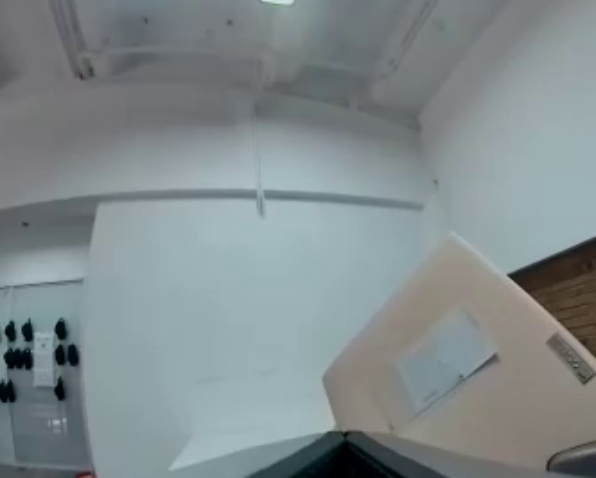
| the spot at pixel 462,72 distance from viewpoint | 2.012 meters |
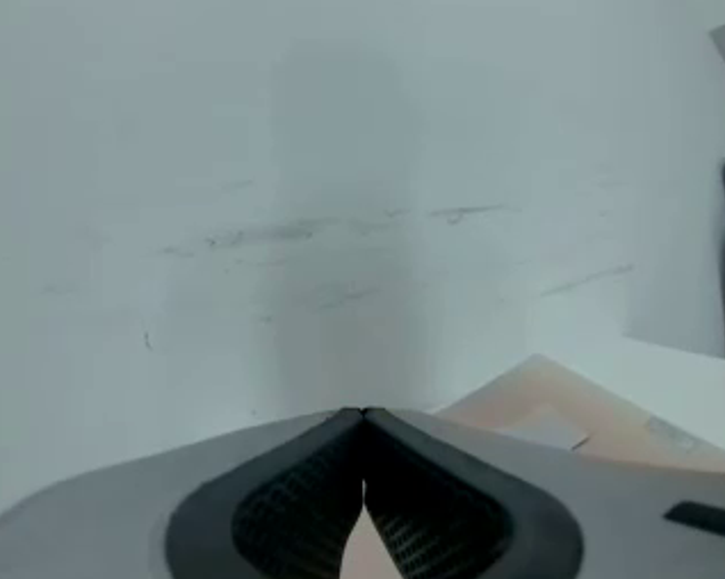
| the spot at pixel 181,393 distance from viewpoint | 0.421 meters |
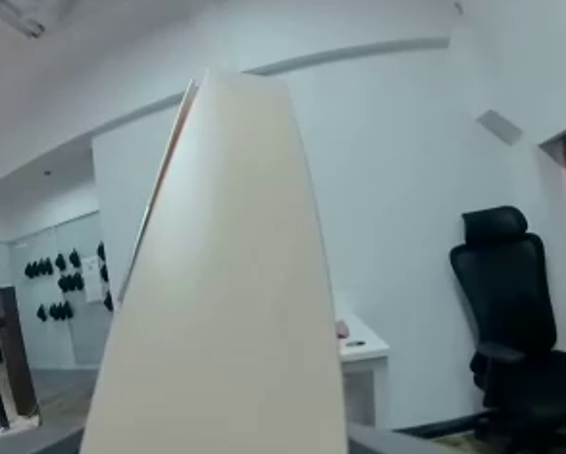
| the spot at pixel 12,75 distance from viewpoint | 1.743 meters |
